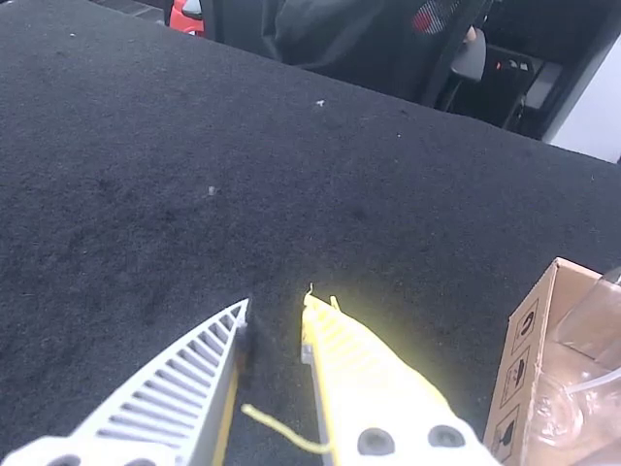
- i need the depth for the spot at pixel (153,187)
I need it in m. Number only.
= 0.296
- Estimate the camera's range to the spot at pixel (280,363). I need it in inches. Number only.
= 8.7
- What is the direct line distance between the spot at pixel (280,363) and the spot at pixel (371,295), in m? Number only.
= 0.069
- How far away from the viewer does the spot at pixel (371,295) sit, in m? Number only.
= 0.258
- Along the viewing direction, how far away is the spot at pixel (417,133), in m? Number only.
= 0.386
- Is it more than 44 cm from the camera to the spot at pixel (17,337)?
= No
